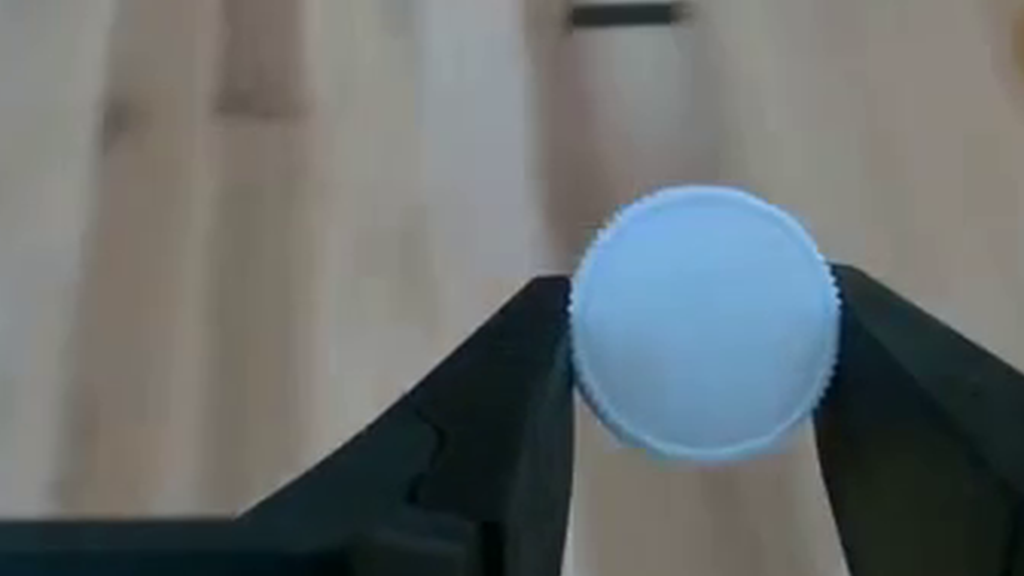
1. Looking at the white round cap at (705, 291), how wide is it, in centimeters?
About 2.6 cm
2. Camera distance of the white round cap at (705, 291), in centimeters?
About 9.7 cm
